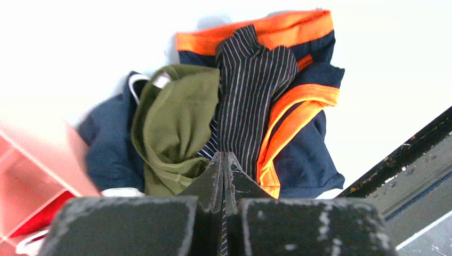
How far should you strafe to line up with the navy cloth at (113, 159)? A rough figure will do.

Left 5 in

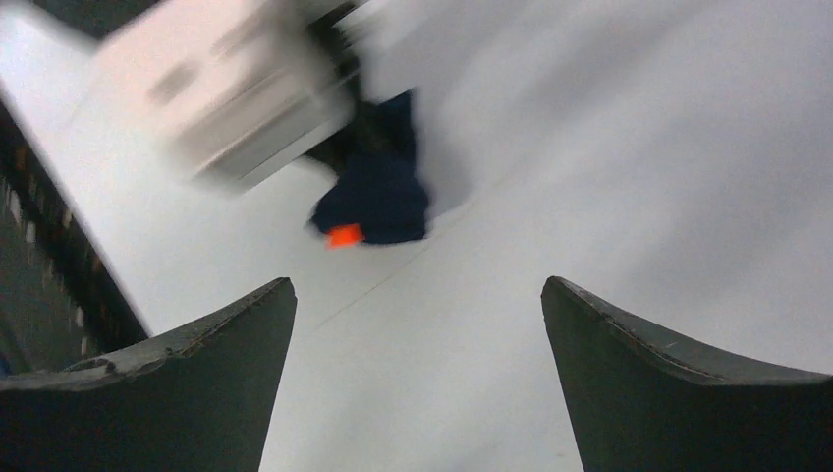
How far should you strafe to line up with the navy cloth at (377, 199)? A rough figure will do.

Left 1 in

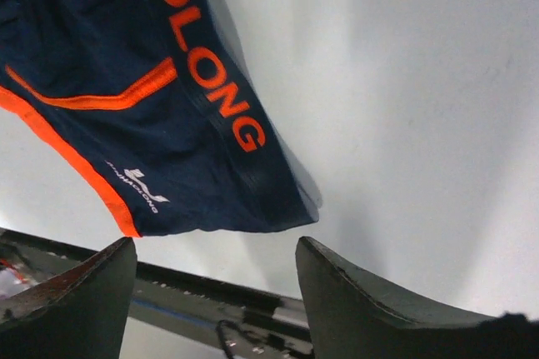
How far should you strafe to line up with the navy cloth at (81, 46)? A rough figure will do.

Left 3 in

